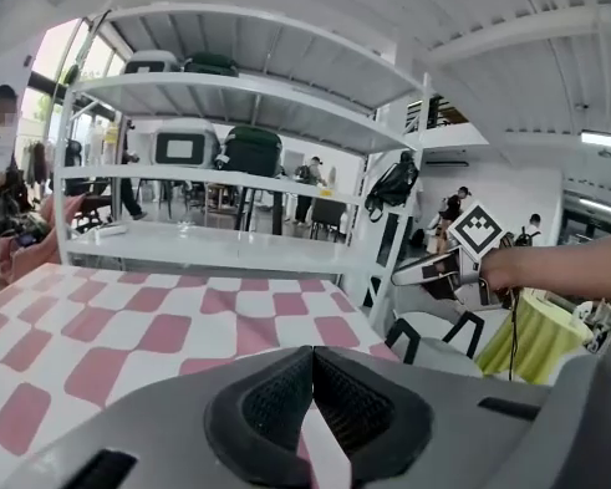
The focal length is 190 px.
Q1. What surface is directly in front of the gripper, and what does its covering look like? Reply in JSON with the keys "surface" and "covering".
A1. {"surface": "table", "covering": "red and white checked"}

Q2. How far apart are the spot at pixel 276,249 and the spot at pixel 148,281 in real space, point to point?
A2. 0.847 m.

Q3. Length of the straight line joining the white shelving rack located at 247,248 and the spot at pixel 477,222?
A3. 1.042 m.

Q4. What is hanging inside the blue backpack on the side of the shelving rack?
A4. The backpack is black, not blue; its contents can't be seen.

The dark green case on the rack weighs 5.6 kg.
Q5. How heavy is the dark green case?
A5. 5.6 kg

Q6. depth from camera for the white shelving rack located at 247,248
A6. 1.072 m.

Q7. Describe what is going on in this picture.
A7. A gripper is pointed over a table with a red and white checked cover, in front of a white metal shelving rack holding a few cases. On the right, an arm reaches in with a device that has a black and white square marker on it. Several people are in the bright, open room behind.

